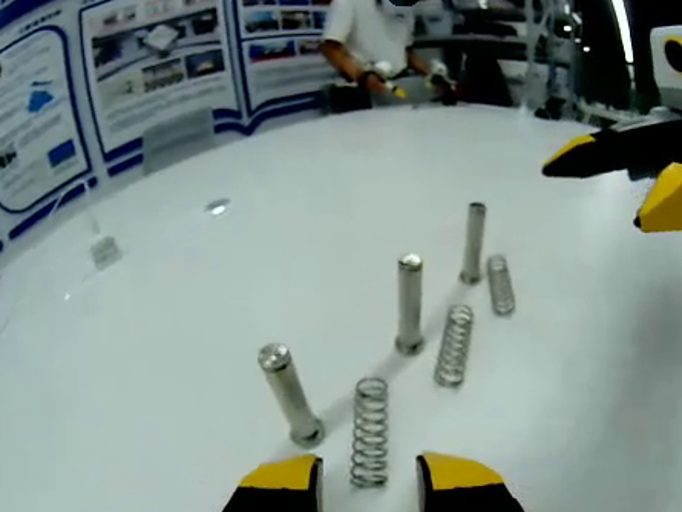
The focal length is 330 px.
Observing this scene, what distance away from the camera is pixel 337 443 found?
0.430 ft

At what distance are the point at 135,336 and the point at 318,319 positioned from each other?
0.495ft

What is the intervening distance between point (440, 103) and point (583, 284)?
151.6 centimetres

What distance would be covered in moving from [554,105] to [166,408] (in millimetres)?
1619

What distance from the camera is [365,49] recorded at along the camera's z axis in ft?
4.23

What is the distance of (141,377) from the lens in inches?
7.01

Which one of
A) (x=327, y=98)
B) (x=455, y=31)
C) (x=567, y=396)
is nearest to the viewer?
(x=567, y=396)

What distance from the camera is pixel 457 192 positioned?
37.1cm

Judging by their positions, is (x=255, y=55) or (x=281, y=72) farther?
(x=281, y=72)

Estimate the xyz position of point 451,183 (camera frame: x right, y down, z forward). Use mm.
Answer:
(141, -98, 399)

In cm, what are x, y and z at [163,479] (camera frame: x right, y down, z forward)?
(-9.3, 10.7, 11.7)

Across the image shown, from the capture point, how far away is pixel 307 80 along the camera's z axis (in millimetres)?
2262

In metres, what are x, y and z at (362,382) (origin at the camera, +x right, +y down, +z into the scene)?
(0.011, 0.065, 0.159)

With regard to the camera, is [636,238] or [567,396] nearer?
[567,396]

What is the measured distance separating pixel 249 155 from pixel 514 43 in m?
2.14

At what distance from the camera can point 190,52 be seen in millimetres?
1618

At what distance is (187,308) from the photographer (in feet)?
0.77

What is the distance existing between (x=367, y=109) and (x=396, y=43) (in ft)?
1.30

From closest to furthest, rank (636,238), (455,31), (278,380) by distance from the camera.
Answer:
(278,380)
(636,238)
(455,31)

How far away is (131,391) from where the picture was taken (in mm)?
168

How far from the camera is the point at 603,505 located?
0.07 meters

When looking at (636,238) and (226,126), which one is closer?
(636,238)

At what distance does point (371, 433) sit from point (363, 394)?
22 mm
